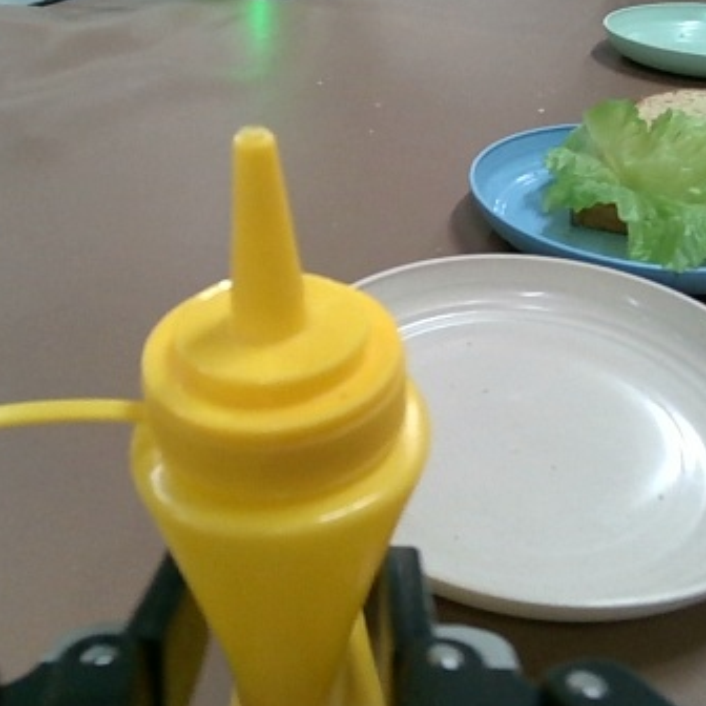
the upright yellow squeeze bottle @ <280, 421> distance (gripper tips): 2.9 inches.
